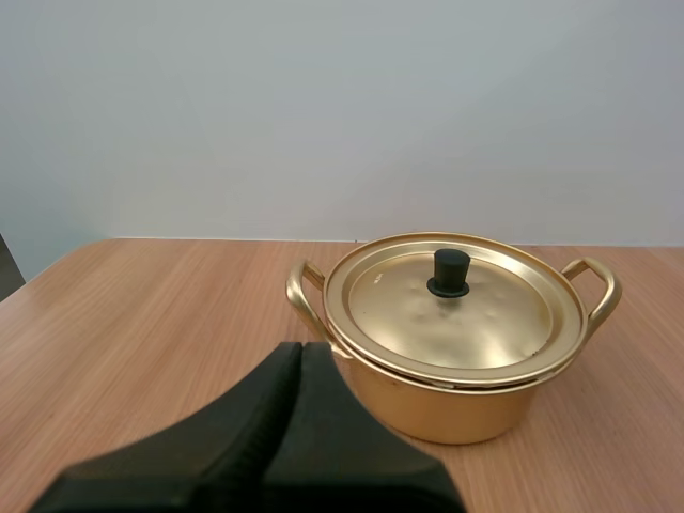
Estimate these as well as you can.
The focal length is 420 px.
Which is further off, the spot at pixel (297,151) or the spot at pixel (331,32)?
the spot at pixel (297,151)
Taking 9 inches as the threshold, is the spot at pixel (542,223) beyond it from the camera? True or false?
true
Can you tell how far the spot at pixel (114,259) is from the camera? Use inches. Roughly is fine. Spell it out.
nineteen inches
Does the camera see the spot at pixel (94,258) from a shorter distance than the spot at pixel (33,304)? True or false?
false
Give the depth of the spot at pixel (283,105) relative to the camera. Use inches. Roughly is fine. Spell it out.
seventeen inches
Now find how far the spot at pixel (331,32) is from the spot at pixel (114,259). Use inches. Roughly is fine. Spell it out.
thirteen inches
